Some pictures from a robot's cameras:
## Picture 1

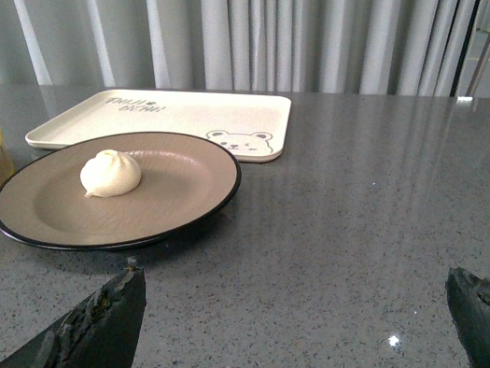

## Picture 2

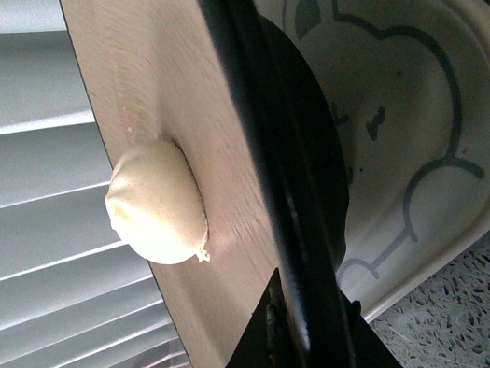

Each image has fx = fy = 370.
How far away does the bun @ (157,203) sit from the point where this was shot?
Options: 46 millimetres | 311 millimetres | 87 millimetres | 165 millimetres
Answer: 165 millimetres
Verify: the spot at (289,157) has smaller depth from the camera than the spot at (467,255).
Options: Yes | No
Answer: Yes
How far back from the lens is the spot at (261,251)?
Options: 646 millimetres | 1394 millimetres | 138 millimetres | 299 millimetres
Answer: 138 millimetres
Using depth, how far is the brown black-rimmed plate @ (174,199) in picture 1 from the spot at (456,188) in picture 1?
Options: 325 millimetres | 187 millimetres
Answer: 325 millimetres
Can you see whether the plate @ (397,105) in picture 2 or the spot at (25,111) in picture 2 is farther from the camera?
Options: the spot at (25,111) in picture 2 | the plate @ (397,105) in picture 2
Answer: the spot at (25,111) in picture 2
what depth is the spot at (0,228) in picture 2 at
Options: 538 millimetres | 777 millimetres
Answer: 538 millimetres
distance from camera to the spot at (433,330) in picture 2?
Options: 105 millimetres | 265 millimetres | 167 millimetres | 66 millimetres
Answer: 105 millimetres
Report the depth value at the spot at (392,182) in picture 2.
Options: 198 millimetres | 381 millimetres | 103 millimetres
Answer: 103 millimetres
